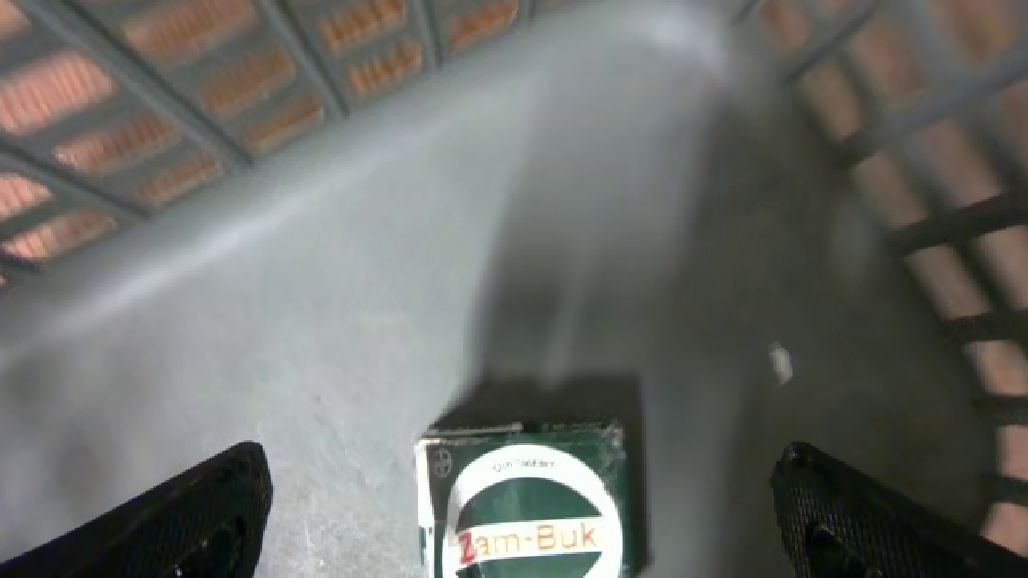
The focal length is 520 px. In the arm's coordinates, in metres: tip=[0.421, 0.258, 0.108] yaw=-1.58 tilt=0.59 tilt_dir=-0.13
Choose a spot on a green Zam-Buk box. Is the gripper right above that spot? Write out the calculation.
Green Zam-Buk box: at (522, 487)
Where the gripper would land: (497, 431)
Error right in the picture ≈ 0.007 m
Error up in the picture ≈ -0.015 m
Picture right, in the arm's axes = (cos(yaw), sin(yaw)) = (cos(-1.58), sin(-1.58)) = (-0.009, -1.000)
Picture up, in the arm's axes = (-sin(yaw), cos(yaw)) = (1.000, -0.009)
Move = error right × picture right + error up × picture up = 0.007 × (-0.009, -1.000) + (-0.015) × (1.000, -0.009) = (-0.015, -0.007) m
New position = tip + move = (0.421, 0.258) + (-0.015, -0.007) = (0.406, 0.251) m
Length of the move = √((-0.015)² + (-0.007)²) = 0.017 m
Lined up (within 0.02 m)? 0.017 < 0.02, so yes
